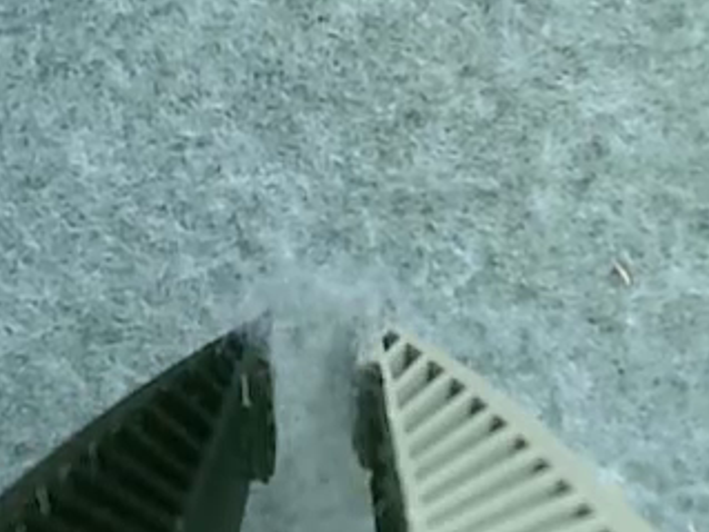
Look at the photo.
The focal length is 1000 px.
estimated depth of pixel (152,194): 15.4 cm
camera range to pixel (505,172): 15.3 cm
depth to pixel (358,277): 15.3 cm
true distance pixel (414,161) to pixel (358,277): 2.0 cm
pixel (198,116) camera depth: 15.4 cm
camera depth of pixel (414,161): 15.3 cm
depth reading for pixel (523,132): 15.3 cm
